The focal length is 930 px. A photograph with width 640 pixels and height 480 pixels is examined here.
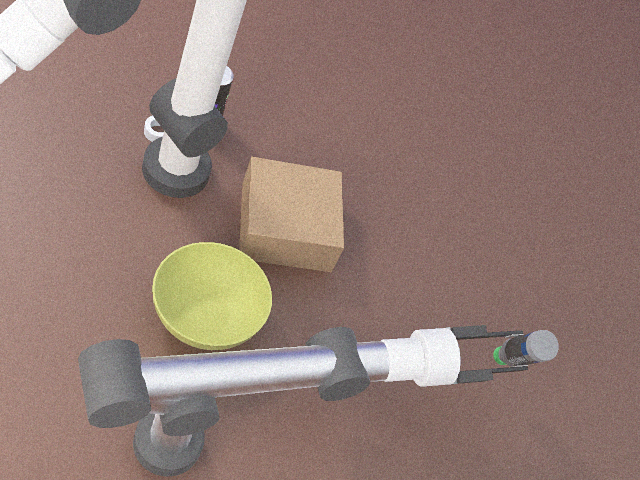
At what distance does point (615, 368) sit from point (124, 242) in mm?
879

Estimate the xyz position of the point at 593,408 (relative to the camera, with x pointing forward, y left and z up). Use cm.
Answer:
(158.1, -46.5, -28.7)

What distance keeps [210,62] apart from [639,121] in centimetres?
110.3

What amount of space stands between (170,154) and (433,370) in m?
0.56

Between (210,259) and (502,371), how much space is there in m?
0.49

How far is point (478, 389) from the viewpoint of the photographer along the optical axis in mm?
1540

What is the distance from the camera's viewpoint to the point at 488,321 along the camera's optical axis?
5.335 ft

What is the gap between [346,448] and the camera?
141.5 centimetres

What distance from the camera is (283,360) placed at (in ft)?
4.11

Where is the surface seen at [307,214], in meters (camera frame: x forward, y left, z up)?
(1.553, 0.021, 0.043)

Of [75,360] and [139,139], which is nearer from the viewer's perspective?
[75,360]

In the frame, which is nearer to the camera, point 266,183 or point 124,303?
point 124,303

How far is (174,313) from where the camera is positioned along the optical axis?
4.784ft

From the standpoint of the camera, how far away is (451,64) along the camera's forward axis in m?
1.99

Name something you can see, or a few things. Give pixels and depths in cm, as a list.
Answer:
- bottle (527,349): 137.3 cm
- box (292,215): 154.4 cm

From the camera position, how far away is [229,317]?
58.45 inches

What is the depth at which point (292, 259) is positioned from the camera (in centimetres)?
156.0
